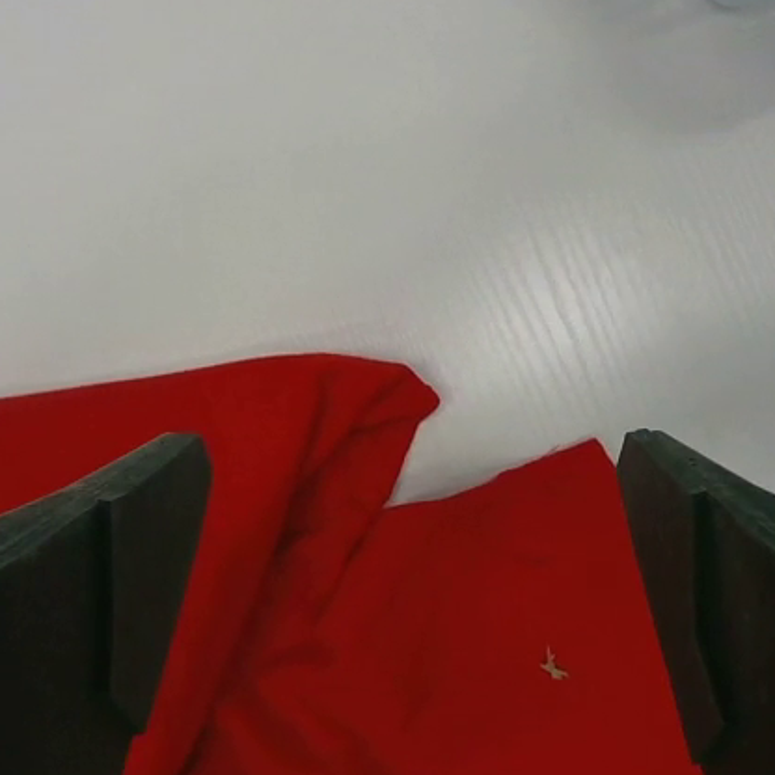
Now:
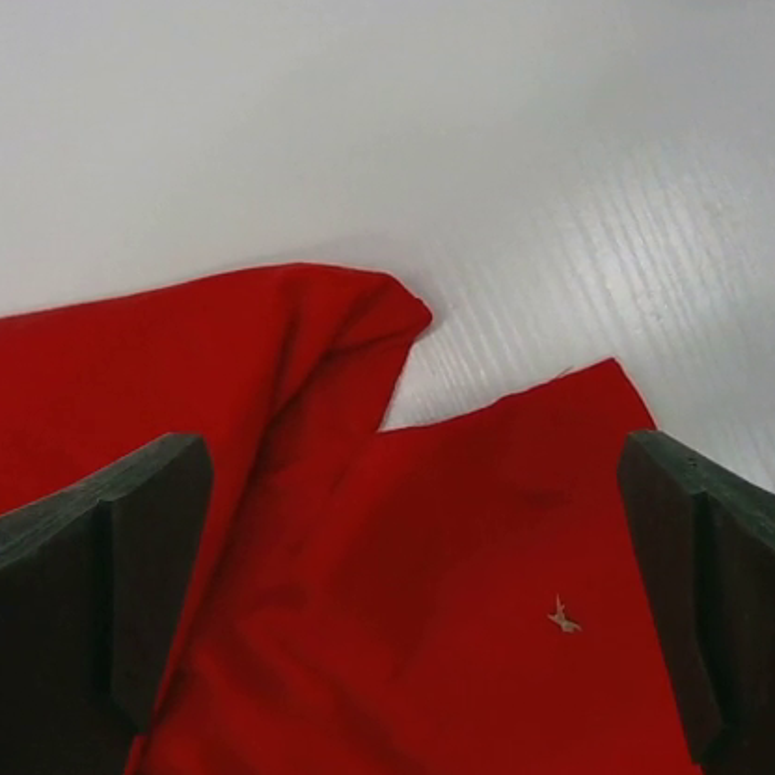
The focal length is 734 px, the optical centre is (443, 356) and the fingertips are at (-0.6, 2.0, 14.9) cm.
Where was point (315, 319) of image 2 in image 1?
[341, 401]
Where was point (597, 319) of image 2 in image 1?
[580, 404]
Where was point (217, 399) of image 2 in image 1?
[246, 474]
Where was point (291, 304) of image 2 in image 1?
[319, 388]
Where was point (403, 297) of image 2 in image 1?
[416, 384]
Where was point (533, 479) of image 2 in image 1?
[527, 545]
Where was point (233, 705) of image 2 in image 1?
[254, 759]
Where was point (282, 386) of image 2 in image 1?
[309, 461]
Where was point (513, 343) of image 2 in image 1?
[508, 426]
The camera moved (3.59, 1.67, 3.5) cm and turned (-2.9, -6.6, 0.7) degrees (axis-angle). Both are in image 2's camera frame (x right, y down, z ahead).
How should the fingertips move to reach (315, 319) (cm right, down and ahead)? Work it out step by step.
In image 1: (341, 401)
Lens distortion: small
With the camera's turn undone = (341, 401) rotated by (2.9, 6.6, -0.7) degrees = (427, 364)
Shift in x = 427 - 315 = 112 px
Pixels from centre = 427 - 443 = -16 px
Depth = (focal length · move right - pixels from centre · move ahead) / shift = (734 · 3.59 - (-16) · 3.5) / 112 = (2635.06 - (-56)) / 112 = 2691.06 / 112 = 24.0 cm
Right of the camera = (x - centre x) · depth / focal length = (315 - 443) · 24.0 / 734 = -4.2 cm
Down from the camera = (y - centre y) · depth / focal length = (319 - 356) · 24.0 / 734 = -1.2 cm
Offset = (right, down, depth) - fingertips = (-4.2, -1.2, 24.0) - (-0.6, 2.0, 14.9) = (-3.6, -3.2, 9.1) cm
Would closing now pinch that exact spot? no
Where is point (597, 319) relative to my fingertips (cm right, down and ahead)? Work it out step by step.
In image 1: (580, 404)
Lens distortion: small
With the camera's turn undone = (580, 404) rotated by (2.9, 6.6, -0.7) degrees = (670, 365)
Shift in x = 670 - 597 = 73 px
Pixels from centre = 670 - 443 = 227 px
Depth = (focal length · move right - pixels from centre · move ahead) / shift = (734 · 3.59 - 227 · 3.5) / 73 = (2635.06 - 794.5) / 73 = 1840.56 / 73 = 25.2 cm
Right of the camera = (x - centre x) · depth / focal length = (597 - 443) · 25.2 / 734 = 5.3 cm
Down from the camera = (y - centre y) · depth / focal length = (319 - 356) · 25.2 / 734 = -1.3 cm
Offset = (right, down, depth) - fingertips = (5.3, -1.3, 25.2) - (-0.6, 2.0, 14.9) = (5.9, -3.3, 10.3) cm
Would closing now pinch that exact spot? no
